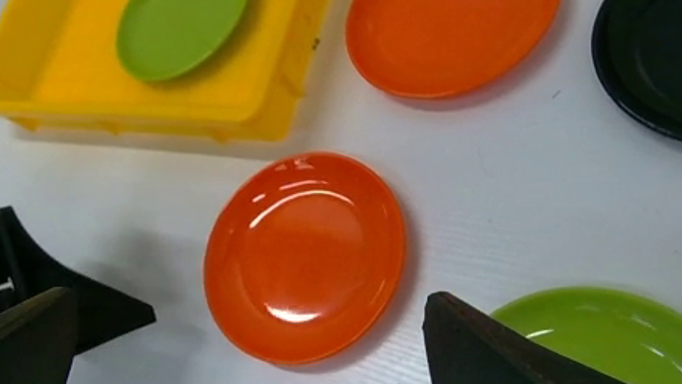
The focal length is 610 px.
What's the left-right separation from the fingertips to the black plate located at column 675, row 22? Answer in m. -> Something like 0.244m right.
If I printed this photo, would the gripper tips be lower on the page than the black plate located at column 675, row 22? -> Yes.
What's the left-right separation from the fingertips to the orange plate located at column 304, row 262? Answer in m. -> Something like 0.028m right.
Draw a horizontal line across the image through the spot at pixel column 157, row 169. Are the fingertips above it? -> No.
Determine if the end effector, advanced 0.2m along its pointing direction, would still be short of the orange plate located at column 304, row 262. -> No
